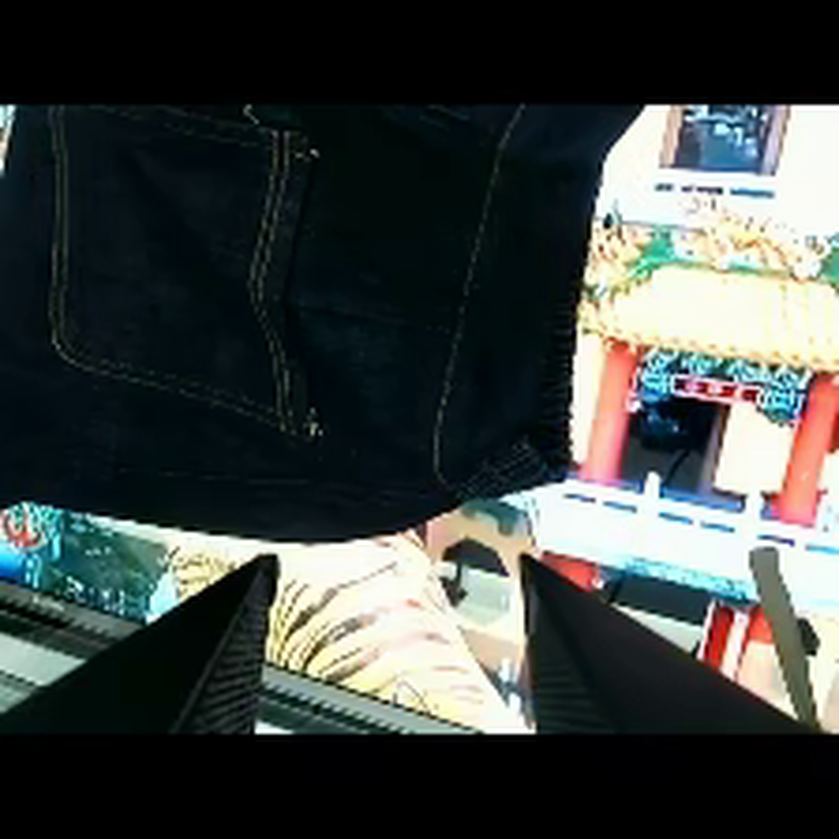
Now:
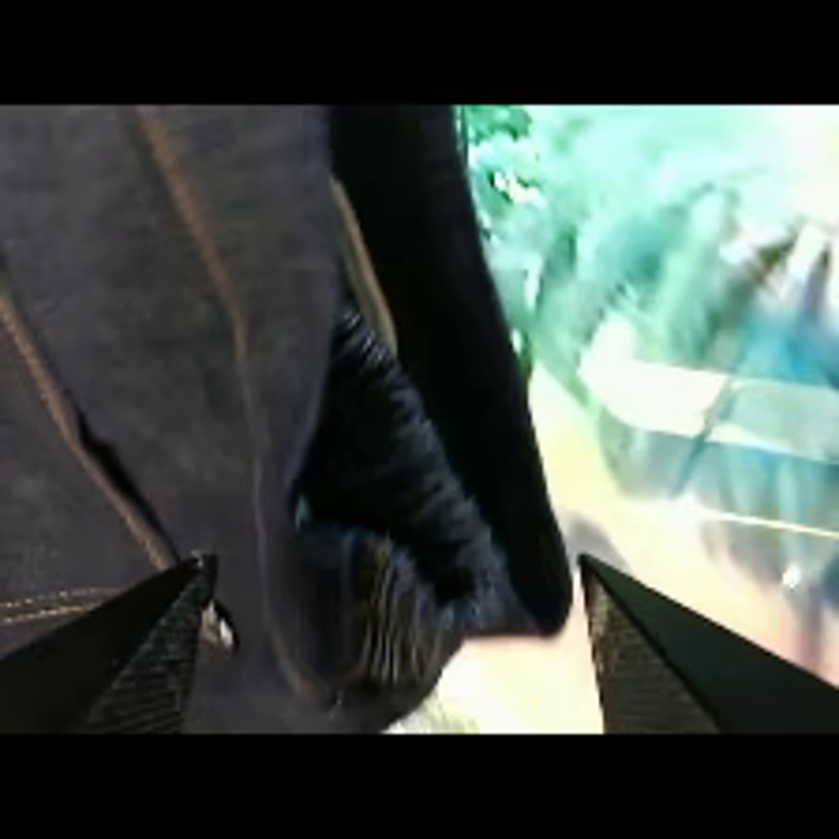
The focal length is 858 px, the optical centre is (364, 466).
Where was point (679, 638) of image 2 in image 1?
on the gripper
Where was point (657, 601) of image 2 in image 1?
on the gripper
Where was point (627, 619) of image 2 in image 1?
on the gripper
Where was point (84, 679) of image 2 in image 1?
on the gripper
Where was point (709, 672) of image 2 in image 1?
on the gripper
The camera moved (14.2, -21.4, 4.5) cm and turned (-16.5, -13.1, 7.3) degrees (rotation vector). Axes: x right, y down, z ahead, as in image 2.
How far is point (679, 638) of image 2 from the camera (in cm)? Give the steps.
Same point in image 1: it moves with the camera, so can't triangulate
Estimated depth ≈ 12.8 cm
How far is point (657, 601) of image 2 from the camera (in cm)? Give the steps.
Same point in image 1: it moves with the camera, so can't triangulate
Estimated depth ≈ 14.3 cm
